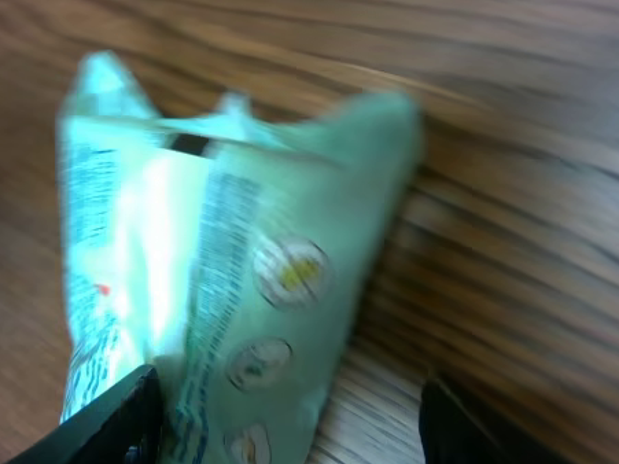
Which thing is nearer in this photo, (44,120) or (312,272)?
(312,272)

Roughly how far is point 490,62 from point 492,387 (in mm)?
69

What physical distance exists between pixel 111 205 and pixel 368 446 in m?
0.08

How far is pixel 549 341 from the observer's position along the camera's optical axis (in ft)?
0.30

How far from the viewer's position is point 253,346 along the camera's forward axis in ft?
0.27

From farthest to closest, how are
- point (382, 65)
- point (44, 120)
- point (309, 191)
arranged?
1. point (44, 120)
2. point (382, 65)
3. point (309, 191)

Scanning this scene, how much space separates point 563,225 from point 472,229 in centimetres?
1.7

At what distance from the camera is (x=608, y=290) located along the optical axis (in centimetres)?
8.9

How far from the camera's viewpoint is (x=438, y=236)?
0.10m

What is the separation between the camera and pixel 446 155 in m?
0.10

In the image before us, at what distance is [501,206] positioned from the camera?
9.5cm

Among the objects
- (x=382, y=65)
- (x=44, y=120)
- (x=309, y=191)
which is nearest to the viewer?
(x=309, y=191)

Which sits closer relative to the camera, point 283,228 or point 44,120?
point 283,228

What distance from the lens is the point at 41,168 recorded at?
0.14 m

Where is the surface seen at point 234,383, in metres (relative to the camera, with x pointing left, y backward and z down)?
(0.014, -0.083, 0.029)

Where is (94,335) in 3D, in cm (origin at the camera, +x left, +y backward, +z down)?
(4.5, -9.1, 2.2)

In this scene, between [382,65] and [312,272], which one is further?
[382,65]

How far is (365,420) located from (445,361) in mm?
24

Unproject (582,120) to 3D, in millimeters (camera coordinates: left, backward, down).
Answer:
(-54, -89, -22)

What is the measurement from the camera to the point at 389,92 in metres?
0.10

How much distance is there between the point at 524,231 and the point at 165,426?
0.08 m

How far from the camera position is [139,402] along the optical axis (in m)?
0.08
